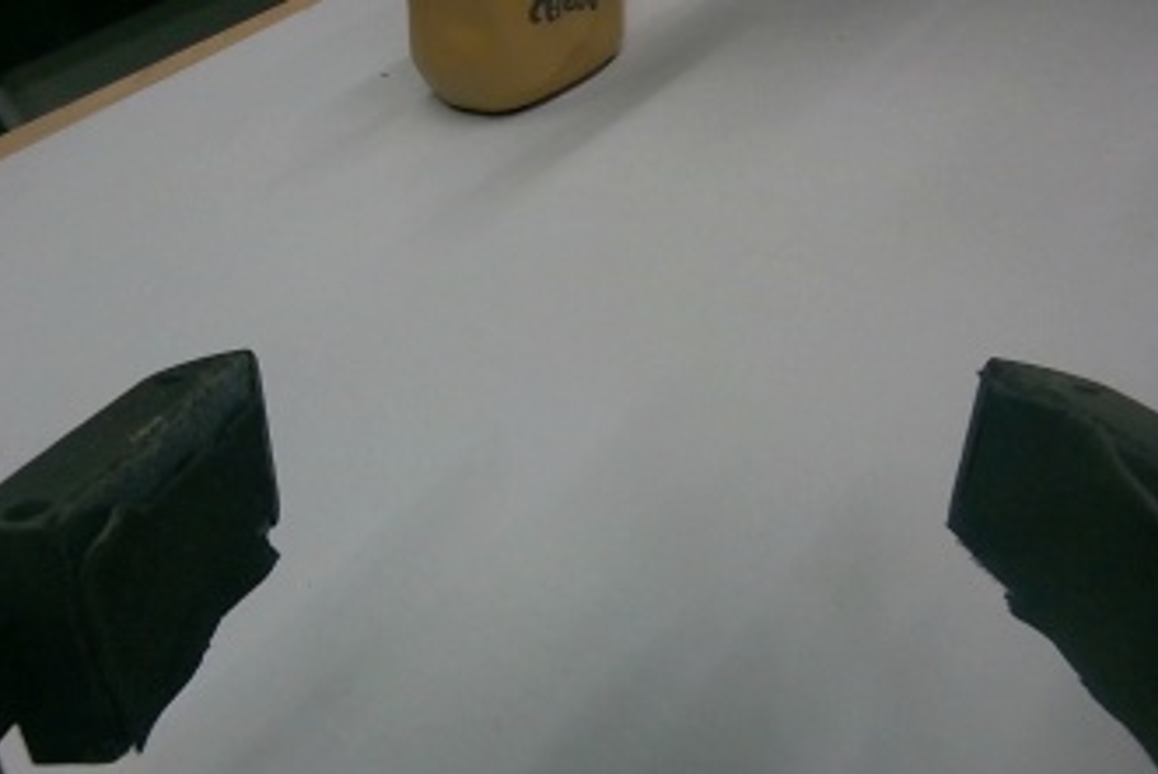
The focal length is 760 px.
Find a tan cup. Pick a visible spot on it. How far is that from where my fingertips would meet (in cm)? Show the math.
Where the fingertips would meet: at (627, 434), depth: about 11.2 cm
Tan cup: at (502, 50), depth: about 26.6 cm
Forward = object depth - fingertip depth = 26.6 - 11.2 = 15.4 cm
Right of the fingertips: about -3.0 cm
Down from the fingertips: about -13.2 cm
Straight-line distance = sqrt(forward^2 + right^2 + down^2) = sqrt(15.4^2 + (-3.0)^2 + (-13.2)^2) = 20.5 cm
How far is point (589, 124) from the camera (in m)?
0.272
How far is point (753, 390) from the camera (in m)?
0.173
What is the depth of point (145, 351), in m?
0.223
